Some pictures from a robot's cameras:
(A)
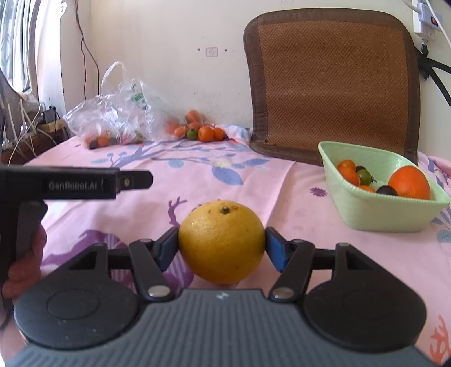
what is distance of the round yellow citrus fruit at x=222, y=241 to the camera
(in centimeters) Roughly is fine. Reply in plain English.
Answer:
11 cm.
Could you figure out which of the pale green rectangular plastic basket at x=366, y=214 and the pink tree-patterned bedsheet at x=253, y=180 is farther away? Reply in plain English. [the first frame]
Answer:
the pink tree-patterned bedsheet
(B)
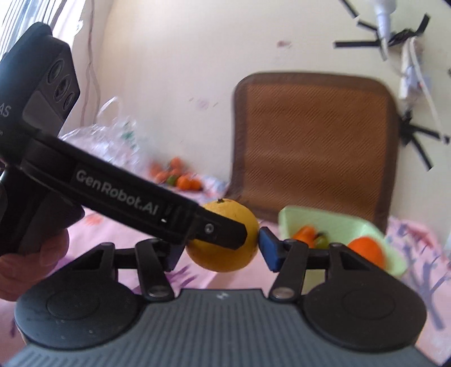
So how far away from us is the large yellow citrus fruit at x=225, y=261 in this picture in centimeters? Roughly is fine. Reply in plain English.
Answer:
Roughly 12 cm.
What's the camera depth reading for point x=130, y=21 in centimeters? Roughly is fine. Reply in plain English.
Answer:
Roughly 58 cm.
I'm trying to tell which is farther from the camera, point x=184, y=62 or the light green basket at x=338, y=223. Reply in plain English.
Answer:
It would be point x=184, y=62.
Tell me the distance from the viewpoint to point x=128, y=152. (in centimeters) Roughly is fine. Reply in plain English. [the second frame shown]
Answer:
Close to 53 cm.
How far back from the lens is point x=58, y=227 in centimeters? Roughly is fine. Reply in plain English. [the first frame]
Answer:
About 20 cm from the camera.
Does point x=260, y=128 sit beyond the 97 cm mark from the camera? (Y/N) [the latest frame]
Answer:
N.
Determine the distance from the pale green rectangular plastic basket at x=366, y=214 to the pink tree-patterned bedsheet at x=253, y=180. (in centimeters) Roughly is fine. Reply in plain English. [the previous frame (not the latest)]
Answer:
The distance is about 16 cm.
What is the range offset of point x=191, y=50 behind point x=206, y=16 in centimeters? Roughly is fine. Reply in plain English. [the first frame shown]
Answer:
6 cm, approximately.
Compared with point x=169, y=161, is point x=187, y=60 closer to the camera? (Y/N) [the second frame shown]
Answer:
Y.
